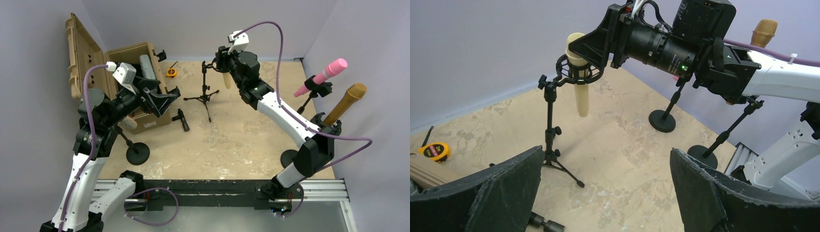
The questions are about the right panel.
Input: Find the distance between the little tripod stand @ column 550, row 126 and the camera. I need it in m. Format: JSON
Output: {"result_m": 0.450}
Input: Need the closer of the point at column 599, row 17 and the microphone @ column 581, row 99 to the camera. Format: JSON
Output: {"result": "microphone @ column 581, row 99"}
Input: Estimate the distance that separates the microphone @ column 581, row 99 and the little tripod stand @ column 550, row 126. I need it in m. Format: JSON
Output: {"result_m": 0.097}
Input: Need depth of the point at column 430, row 15 from the camera. I need it in m. Format: JSON
Output: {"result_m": 0.459}
Input: depth of the point at column 645, row 76
I need it in m. Format: JSON
Output: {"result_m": 0.979}
Input: Is the distance from the camera to the point at column 557, row 165 greater than the distance to the point at column 642, row 28? Format: JSON
Output: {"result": true}
